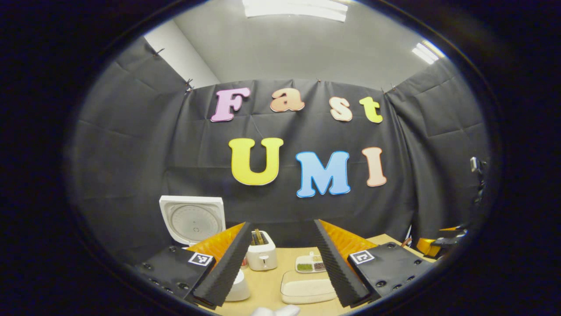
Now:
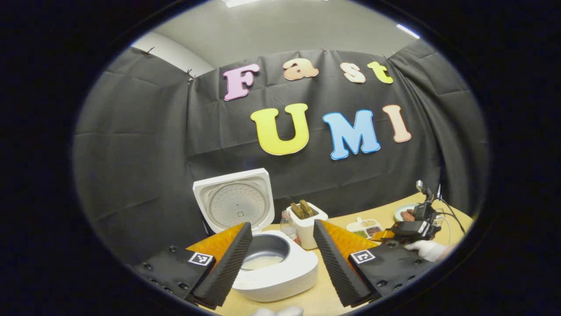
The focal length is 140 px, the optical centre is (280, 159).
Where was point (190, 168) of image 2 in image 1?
[168, 177]
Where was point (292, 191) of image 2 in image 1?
[253, 218]
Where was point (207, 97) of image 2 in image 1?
[197, 113]
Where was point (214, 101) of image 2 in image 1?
[202, 119]
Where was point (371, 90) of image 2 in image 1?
[355, 130]
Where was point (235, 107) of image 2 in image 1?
[218, 130]
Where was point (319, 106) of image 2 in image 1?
[295, 143]
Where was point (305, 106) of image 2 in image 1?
[281, 141]
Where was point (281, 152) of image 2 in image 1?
[250, 182]
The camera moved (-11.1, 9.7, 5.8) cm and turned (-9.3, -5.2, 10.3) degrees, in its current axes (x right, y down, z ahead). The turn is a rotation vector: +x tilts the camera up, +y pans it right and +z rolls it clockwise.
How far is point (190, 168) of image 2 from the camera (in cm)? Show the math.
In image 1: (168, 177)
Lens distortion: too large to triangulate
Estimated depth: about 90.5 cm
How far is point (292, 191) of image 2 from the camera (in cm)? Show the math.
In image 1: (253, 218)
Lens distortion: too large to triangulate
Estimated depth: about 88.7 cm
